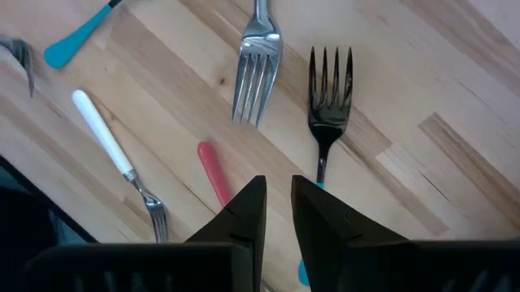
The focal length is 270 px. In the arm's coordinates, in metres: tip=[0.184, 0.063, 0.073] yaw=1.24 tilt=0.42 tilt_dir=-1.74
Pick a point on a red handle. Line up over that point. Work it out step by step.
Red handle: at (213, 172)
Spot straight below the gripper: (321, 130)
Gap right in the image: about -0.078 m
Gap up in the image: about -0.044 m
Image right, in the arm's axes = (cos(yaw), sin(yaw)) = (cos(1.24), sin(1.24)) = (0.325, 0.946)
Image up, in the arm's axes = (-sin(yaw), cos(yaw)) = (-0.946, 0.325)
Move = gap right * image right + gap up * image up = -0.078 * (0.325, 0.946) + (-0.044) * (-0.946, 0.325) = (0.016, -0.088) m
Goal = tip + move = (0.184, 0.063) + (0.016, -0.088) = (0.200, -0.025) m
Length of the move = sqrt(0.016^2 + (-0.088)^2) = 0.089 m
Lined up already (within 0.02 m)? 0.089 >= 0.02, so no
